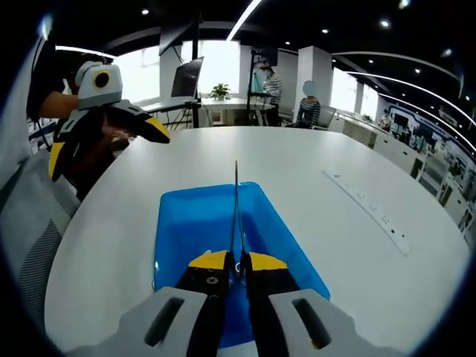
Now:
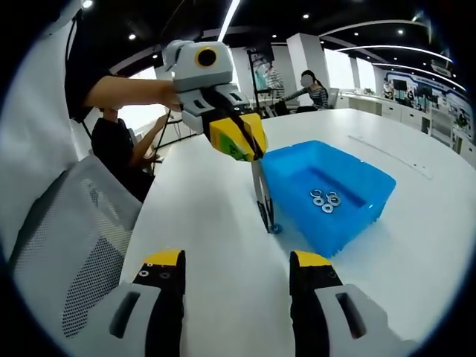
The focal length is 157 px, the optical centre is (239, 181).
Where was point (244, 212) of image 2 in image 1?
[141, 252]
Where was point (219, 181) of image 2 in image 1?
[141, 202]
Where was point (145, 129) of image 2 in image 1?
hidden
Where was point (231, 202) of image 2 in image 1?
[137, 235]
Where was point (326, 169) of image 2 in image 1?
[258, 225]
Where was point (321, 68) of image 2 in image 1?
[326, 85]
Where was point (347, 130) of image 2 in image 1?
[325, 162]
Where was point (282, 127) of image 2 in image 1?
[250, 141]
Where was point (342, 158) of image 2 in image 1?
[277, 223]
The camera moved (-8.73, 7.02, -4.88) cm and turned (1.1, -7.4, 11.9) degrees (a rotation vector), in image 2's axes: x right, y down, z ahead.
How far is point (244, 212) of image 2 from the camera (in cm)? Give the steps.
Match in image 1: (141, 252)
Lens distortion: too large to triangulate
Depth ≈ 21.3 cm
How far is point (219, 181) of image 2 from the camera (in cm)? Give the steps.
Match in image 1: (141, 202)
Lens distortion: too large to triangulate
Depth ≈ 29.9 cm
